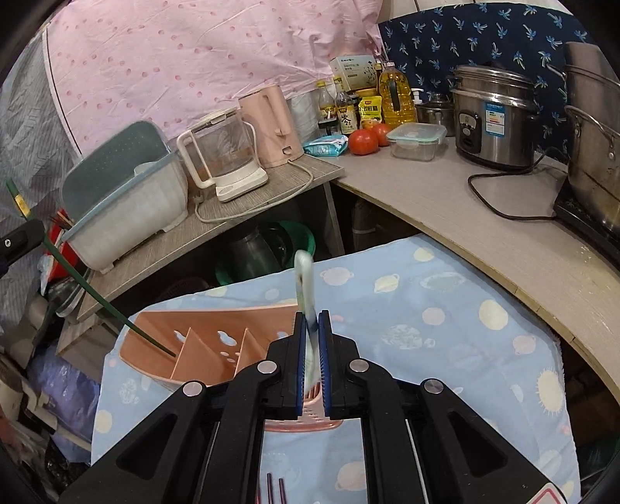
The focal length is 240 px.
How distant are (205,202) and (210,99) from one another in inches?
14.66

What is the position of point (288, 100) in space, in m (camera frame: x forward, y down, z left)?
(0.750, -0.595, 0.087)

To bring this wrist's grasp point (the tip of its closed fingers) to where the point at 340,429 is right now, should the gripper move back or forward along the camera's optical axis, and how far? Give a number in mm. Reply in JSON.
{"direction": "forward", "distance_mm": 75}

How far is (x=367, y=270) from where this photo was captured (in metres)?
0.372

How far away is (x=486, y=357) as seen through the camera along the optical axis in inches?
8.14

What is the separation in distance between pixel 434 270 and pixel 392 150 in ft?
1.319

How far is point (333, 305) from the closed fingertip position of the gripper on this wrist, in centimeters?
21.0

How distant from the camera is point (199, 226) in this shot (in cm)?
51.1

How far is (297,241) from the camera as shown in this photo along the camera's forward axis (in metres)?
0.774

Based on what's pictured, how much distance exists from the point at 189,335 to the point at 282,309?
105 millimetres

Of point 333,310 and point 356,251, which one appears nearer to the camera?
point 333,310

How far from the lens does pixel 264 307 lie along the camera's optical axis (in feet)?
0.549

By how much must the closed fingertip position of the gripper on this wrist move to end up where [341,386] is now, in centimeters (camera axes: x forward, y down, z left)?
(-6.1, 0.3, -0.8)

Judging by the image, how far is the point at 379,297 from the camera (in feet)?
1.062

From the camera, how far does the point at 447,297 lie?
0.946ft

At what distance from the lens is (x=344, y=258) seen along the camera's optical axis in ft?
1.338

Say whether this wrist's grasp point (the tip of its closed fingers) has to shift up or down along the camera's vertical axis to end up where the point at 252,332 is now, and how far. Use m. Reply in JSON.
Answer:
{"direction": "down", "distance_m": 0.022}

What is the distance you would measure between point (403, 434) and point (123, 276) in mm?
638

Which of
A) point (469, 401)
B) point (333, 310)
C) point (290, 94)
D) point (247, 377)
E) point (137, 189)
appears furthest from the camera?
point (290, 94)

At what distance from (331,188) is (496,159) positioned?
0.444 m

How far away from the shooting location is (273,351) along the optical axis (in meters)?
0.086

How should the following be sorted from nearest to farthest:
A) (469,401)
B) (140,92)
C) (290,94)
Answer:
(469,401) → (140,92) → (290,94)

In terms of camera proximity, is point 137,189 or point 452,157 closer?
point 137,189

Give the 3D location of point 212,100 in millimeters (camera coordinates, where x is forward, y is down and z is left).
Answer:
(618, -532, 330)

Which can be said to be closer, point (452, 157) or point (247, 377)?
point (247, 377)

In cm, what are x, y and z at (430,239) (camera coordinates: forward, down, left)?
(38.6, -3.8, -20.9)

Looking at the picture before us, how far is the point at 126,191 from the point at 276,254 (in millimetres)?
481
